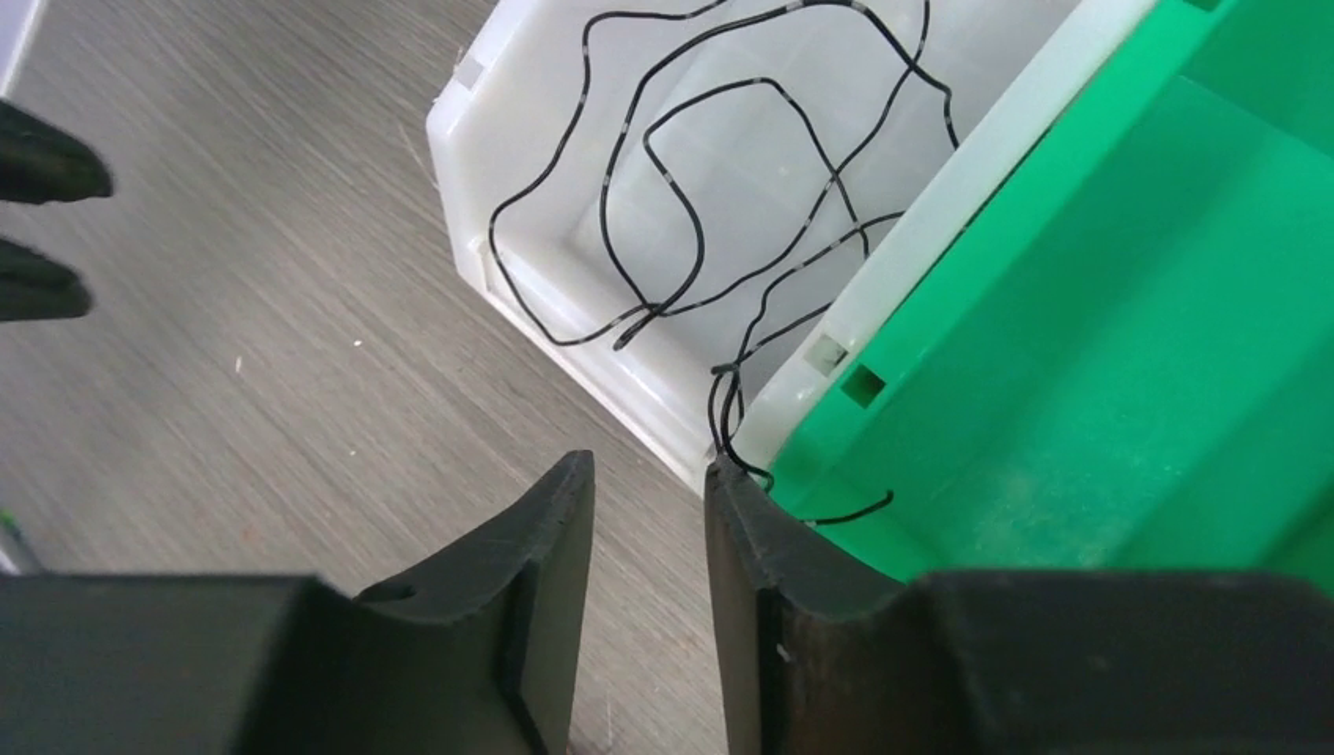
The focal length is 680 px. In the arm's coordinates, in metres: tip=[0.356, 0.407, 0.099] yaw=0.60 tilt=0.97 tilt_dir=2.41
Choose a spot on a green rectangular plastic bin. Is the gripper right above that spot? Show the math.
Green rectangular plastic bin: at (1081, 401)
Going straight down, the gripper lands at: (729, 452)
Offset right in the picture ≈ 0.103 m
Offset up in the picture ≈ 0.016 m
Picture right, in the arm's axes = (cos(yaw), sin(yaw)) = (cos(0.60), sin(0.60)) = (0.825, 0.565)
Picture up, in the arm's axes = (-sin(yaw), cos(yaw)) = (-0.565, 0.825)
Move = offset right · picture right + offset up · picture up = 0.103 · (0.825, 0.565) + 0.016 · (-0.565, 0.825) = (0.076, 0.071) m
Target = tip + move = (0.356, 0.407) + (0.076, 0.071) = (0.432, 0.478) m
Length of the move = √(0.076² + 0.071²) = 0.104 m
Lined up (within 0.02 m)? 0.104 ≥ 0.02, so no
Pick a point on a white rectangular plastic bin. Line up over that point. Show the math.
White rectangular plastic bin: at (748, 169)
Going straight down, the gripper lands at: (729, 452)
Offset right in the picture ≈ 0.009 m
Offset up in the picture ≈ 0.093 m
Picture right, in the arm's axes = (cos(yaw), sin(yaw)) = (cos(0.60), sin(0.60)) = (0.825, 0.565)
Picture up, in the arm's axes = (-sin(yaw), cos(yaw)) = (-0.565, 0.825)
Move = offset right · picture right + offset up · picture up = 0.009 · (0.825, 0.565) + 0.093 · (-0.565, 0.825) = (-0.045, 0.082) m
Target = tip + move = (0.356, 0.407) + (-0.045, 0.082) = (0.311, 0.489) m
Length of the move = √((-0.045)² + 0.082²) = 0.094 m
Lined up already (within 0.02 m)? 0.094 ≥ 0.02, so no
